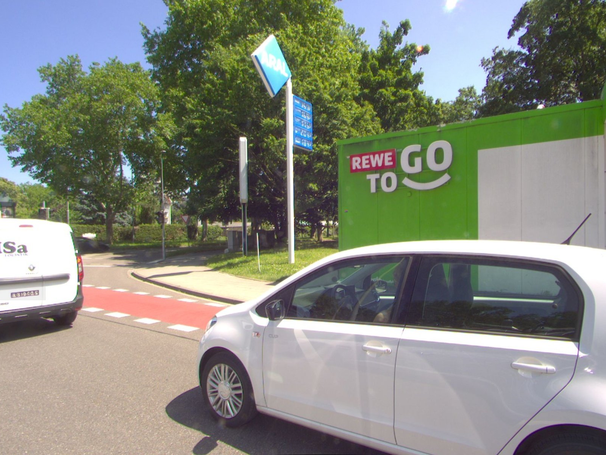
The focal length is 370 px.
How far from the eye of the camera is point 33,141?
36695mm

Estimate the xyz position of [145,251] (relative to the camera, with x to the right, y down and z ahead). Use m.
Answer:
(-13.89, 2.03, 33.59)

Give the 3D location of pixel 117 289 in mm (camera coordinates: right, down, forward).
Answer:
(-5351, 1723, 11009)

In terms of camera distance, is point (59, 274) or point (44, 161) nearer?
point (59, 274)

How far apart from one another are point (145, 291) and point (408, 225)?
742cm

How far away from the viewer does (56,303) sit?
19.7ft

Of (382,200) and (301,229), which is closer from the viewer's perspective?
(382,200)

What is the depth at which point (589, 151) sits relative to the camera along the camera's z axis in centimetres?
708

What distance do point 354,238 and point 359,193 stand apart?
1152 millimetres

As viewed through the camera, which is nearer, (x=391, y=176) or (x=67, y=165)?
(x=391, y=176)

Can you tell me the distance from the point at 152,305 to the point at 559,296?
7.83 metres

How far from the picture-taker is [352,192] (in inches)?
396

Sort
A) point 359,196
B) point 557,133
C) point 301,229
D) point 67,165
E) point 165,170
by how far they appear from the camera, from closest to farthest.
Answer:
point 557,133 < point 359,196 < point 301,229 < point 67,165 < point 165,170

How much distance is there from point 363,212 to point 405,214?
46.0 inches

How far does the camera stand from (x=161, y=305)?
846cm

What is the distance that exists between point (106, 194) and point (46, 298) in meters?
38.0

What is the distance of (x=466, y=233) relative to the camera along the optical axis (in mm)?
8372

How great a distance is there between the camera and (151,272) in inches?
585

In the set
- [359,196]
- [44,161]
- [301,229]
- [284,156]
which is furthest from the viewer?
[44,161]

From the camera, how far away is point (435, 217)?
346 inches

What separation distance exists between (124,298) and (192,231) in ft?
194

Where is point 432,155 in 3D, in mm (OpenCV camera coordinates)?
(3082, -1642, 8699)

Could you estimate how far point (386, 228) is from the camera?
9.49 metres
